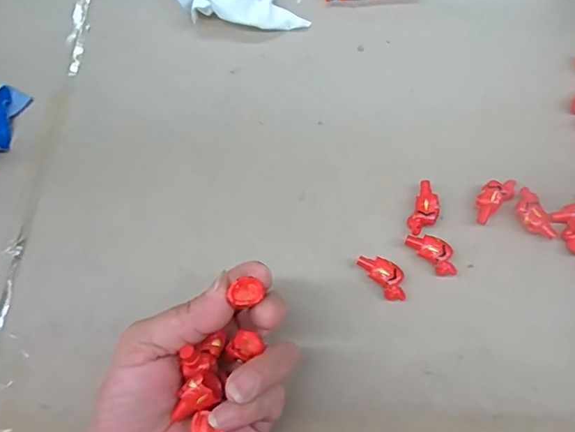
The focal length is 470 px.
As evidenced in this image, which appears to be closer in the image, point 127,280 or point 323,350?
point 323,350

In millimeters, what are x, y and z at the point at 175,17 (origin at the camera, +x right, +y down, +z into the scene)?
(-87, -161, 393)

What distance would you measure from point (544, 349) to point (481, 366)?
4.2 centimetres

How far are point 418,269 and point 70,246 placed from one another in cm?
23.8

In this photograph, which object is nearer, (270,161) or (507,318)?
(507,318)

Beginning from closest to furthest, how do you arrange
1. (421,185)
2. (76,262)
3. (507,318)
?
(507,318) < (421,185) < (76,262)

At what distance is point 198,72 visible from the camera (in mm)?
370

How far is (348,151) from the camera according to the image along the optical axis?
340mm

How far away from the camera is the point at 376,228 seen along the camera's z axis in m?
0.317

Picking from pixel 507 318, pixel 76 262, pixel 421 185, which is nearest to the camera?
pixel 507 318

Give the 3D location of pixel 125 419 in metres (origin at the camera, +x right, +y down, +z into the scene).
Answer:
(-0.073, 0.095, 0.238)

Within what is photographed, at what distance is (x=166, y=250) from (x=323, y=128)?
14.2 centimetres

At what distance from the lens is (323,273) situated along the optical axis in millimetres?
313

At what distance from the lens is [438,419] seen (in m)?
0.284

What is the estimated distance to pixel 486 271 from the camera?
29.7cm

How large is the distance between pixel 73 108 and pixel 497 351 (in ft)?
1.145

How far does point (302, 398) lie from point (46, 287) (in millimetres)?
189

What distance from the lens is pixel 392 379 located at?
11.50 inches

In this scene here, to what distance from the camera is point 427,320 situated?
0.295 meters

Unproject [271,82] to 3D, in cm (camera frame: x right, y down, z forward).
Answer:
(-1.0, -10.3, 36.6)

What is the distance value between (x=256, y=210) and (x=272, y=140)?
5.6 centimetres

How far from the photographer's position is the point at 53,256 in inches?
13.81

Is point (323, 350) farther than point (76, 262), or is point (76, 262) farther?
point (76, 262)
